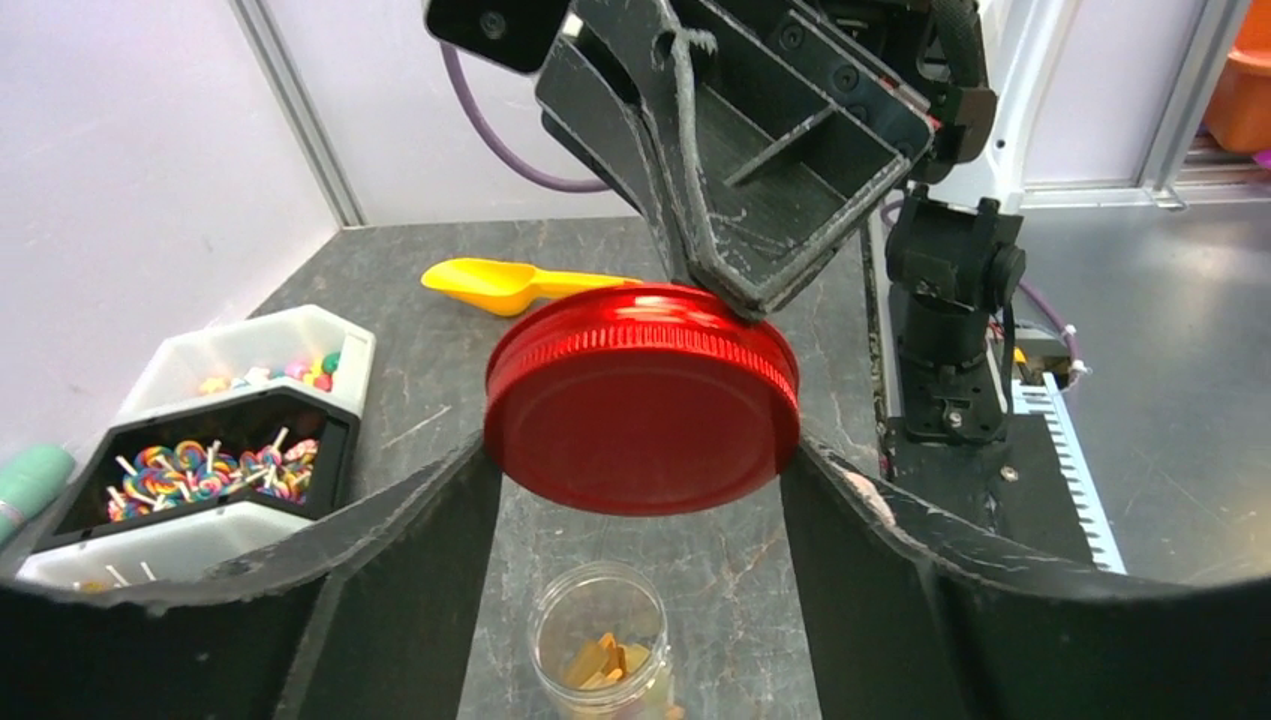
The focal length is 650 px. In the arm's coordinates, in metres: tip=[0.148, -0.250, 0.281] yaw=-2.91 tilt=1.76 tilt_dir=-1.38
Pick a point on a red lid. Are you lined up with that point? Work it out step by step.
Red lid: pixel (642, 389)
Where the gripper would land if lowered vertically: below the picture
Gap right in the picture ≈ 0.007 m
Gap up in the picture ≈ -0.019 m, after correcting for the viewing angle (in raw pixels, the point is above the landing spot)
Picture right, in the arm's axes = (cos(yaw), sin(yaw)) = (cos(-2.91), sin(-2.91)) = (-0.973, -0.230)
Picture up, in the arm's axes = (-sin(yaw), cos(yaw)) = (0.230, -0.973)
Move = gap right × picture right + gap up × picture up = 0.007 × (-0.973, -0.230) + (-0.019) × (0.230, -0.973) = (-0.011, 0.017) m
New position = tip + move = (0.148, -0.250) + (-0.011, 0.017) = (0.137, -0.233) m
Distance to move = √((-0.011)² + 0.017²) = 0.02025 m
Lined up (within 0.02 m)? 0.02025 ≥ 0.02, so no
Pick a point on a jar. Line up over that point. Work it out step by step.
Jar: pixel (597, 615)
Where the gripper would land if lowered vertically: below the picture
Gap right in the picture ≈ -0.058 m
Gap up in the picture ≈ 0.072 m
Picture right, in the arm's axes = (cos(yaw), sin(yaw)) = (cos(-2.91), sin(-2.91)) = (-0.973, -0.230)
Picture up, in the arm's axes = (-sin(yaw), cos(yaw)) = (0.230, -0.973)
Move = gap right × picture right + gap up × picture up = -0.058 × (-0.973, -0.230) + 0.072 × (0.230, -0.973) = (0.073, -0.057) m
New position = tip + move = (0.148, -0.250) + (0.073, -0.057) = (0.221, -0.307) m
Distance to move = √(0.073² + (-0.057)²) = 0.093 m
Lined up already (within 0.02 m)? 0.093 ≥ 0.02, so no
